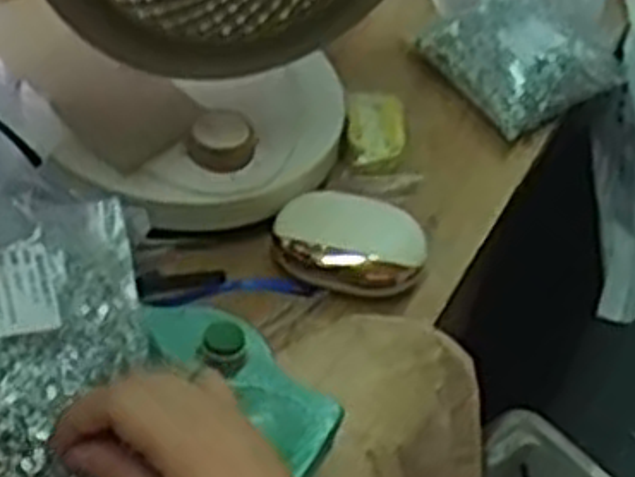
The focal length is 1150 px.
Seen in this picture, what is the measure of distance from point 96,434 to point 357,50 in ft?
1.508

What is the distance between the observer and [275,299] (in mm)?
661

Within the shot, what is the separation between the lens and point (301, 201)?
0.682 meters

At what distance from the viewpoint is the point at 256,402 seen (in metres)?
0.527

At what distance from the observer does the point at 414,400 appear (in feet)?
2.083

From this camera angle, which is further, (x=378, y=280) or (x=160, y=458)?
(x=378, y=280)

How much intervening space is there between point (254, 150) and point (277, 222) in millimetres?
43

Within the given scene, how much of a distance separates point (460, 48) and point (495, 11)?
0.148 ft

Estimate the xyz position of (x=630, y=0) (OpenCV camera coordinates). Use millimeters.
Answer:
(240, -181, 926)

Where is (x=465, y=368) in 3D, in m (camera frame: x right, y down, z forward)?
(0.088, 0.077, 0.682)

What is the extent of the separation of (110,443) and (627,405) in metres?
1.287

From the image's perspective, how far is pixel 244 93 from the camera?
2.261 feet

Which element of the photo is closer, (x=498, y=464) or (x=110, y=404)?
(x=110, y=404)

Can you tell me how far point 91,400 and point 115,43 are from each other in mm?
205

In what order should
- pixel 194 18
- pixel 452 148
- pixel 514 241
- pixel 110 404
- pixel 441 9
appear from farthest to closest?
pixel 514 241
pixel 441 9
pixel 452 148
pixel 194 18
pixel 110 404

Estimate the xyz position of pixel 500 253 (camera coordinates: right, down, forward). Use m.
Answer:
(0.244, 0.021, 1.565)

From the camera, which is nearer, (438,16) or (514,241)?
(438,16)

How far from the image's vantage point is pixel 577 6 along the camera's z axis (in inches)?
33.79

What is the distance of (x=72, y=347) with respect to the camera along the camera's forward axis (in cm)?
51.3

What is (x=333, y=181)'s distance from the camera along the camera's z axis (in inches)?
28.45

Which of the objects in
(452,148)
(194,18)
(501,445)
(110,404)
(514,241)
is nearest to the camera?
(110,404)

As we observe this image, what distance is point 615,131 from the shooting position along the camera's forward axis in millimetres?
963

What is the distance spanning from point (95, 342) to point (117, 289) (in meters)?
0.035
